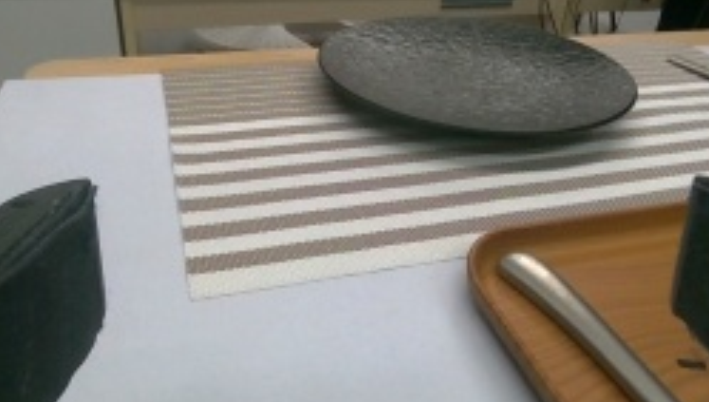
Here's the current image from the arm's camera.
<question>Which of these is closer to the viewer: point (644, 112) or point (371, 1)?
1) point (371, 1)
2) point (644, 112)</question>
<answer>2)</answer>
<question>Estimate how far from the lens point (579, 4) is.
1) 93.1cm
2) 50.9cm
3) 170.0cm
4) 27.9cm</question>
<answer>3)</answer>
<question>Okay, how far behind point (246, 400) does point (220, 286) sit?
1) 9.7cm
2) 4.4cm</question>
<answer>2)</answer>
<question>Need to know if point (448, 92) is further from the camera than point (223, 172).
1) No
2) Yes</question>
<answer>2)</answer>
